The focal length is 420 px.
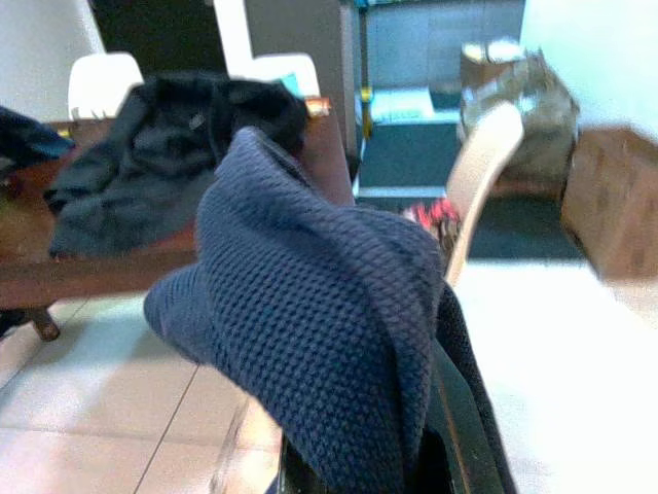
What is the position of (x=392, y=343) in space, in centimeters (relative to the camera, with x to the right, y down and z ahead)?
(0.9, 1.5, 6.0)

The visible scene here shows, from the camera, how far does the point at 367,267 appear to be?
0.062 meters

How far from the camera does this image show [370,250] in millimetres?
64

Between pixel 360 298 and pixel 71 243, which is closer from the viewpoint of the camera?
pixel 360 298

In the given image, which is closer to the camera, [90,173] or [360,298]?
[360,298]

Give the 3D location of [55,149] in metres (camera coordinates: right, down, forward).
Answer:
(-0.545, -0.183, 0.829)

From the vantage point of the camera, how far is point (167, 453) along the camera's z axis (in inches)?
38.19

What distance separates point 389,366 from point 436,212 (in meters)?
0.758

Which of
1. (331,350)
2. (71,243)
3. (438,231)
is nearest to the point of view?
(331,350)

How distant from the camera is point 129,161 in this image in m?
0.550

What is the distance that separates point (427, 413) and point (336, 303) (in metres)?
0.027

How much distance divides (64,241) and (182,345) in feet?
1.469

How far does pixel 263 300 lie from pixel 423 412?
29mm

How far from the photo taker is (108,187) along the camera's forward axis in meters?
0.516

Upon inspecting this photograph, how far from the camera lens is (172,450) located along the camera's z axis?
97.6 centimetres

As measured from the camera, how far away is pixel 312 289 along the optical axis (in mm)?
62

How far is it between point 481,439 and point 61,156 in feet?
3.092

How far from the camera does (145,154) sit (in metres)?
0.559

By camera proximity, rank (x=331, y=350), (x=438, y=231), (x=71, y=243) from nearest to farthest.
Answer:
1. (x=331, y=350)
2. (x=71, y=243)
3. (x=438, y=231)

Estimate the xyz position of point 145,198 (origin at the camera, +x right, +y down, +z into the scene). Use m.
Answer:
(-0.212, -0.051, 0.483)

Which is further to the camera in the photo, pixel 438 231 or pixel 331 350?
pixel 438 231

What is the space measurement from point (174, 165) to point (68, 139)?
1.574ft

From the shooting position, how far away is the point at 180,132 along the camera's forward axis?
57.9 centimetres
